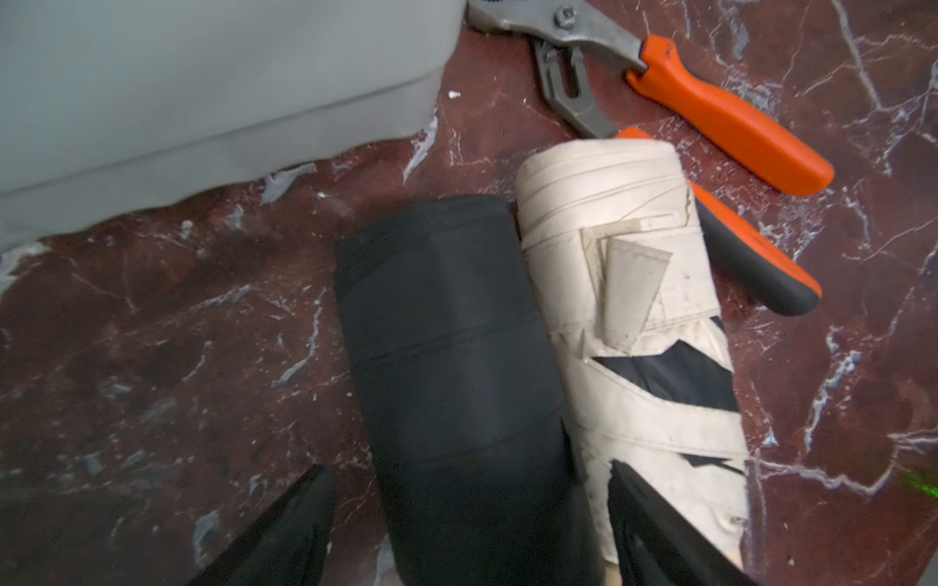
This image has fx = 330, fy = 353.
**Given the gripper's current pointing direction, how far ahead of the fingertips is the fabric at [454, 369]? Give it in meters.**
0.010 m

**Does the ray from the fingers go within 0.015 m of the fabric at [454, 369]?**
nope

